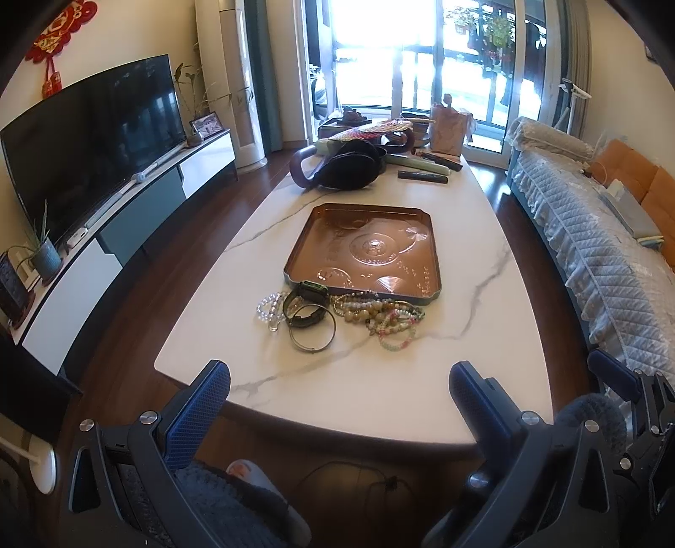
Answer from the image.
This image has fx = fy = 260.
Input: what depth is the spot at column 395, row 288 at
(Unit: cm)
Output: 40.1 centimetres
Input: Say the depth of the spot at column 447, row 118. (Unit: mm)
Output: 742 millimetres
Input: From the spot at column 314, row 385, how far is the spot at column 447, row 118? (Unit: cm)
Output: 95.7 centimetres
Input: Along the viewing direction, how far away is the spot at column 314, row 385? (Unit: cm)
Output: 30.1 centimetres
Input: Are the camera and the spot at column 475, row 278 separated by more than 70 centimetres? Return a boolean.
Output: False
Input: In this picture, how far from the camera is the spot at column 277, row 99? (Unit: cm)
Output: 176.6 centimetres
